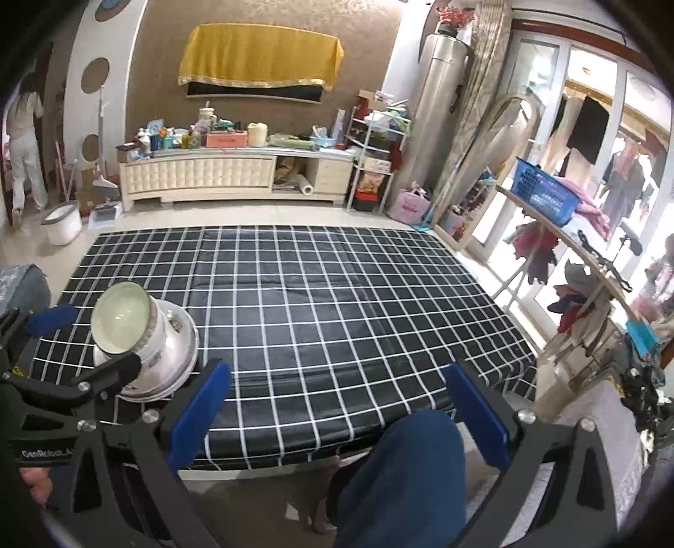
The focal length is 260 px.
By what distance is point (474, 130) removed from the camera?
1628mm

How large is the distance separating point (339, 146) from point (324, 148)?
0.17 m

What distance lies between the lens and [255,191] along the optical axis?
1.69 meters

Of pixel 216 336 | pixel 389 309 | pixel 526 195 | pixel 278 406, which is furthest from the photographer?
pixel 526 195

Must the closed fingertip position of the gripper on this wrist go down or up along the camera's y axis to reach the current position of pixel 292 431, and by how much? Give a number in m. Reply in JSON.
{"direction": "down", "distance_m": 0.163}

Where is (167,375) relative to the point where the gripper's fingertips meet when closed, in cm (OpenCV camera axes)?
(-22.3, 8.1, 13.9)

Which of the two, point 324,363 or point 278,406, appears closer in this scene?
point 278,406

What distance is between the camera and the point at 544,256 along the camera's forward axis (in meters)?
0.78

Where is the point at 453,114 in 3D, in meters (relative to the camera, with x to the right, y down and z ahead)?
(0.980, -1.452, 1.669)

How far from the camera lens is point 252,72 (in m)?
1.28

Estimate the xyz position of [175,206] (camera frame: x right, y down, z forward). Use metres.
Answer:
(-1.153, -0.562, 1.507)

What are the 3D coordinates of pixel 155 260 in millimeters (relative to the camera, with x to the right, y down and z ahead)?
(-426, -60, 492)

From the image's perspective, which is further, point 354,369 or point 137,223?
point 137,223

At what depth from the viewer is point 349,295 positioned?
557mm

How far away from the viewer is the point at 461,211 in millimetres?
2276

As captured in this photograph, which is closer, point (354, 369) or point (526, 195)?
point (354, 369)

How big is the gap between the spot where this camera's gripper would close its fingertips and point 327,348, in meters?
0.32

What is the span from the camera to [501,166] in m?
2.36

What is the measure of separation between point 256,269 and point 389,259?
36.3 cm

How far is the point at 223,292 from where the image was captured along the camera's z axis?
1.565ft

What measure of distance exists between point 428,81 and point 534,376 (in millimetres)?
2071

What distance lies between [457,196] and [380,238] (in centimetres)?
175.4

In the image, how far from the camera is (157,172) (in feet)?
4.26

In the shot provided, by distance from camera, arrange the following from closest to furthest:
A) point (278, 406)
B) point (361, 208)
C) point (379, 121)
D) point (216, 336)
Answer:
point (278, 406)
point (216, 336)
point (379, 121)
point (361, 208)

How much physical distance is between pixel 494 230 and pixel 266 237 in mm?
1892

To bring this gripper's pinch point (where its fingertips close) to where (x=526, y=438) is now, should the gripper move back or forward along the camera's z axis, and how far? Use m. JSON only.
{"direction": "back", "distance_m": 0.075}

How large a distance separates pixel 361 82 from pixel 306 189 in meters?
1.04
